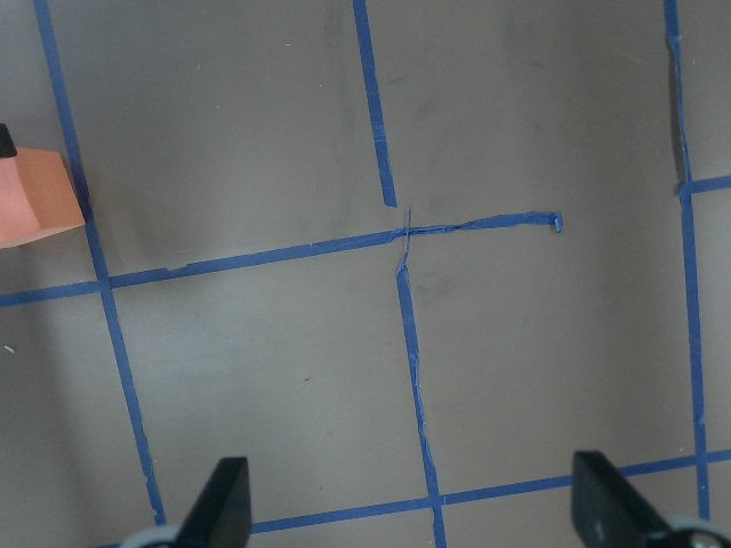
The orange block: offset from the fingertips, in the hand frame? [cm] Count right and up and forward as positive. -25.0, 8.5, 22.7
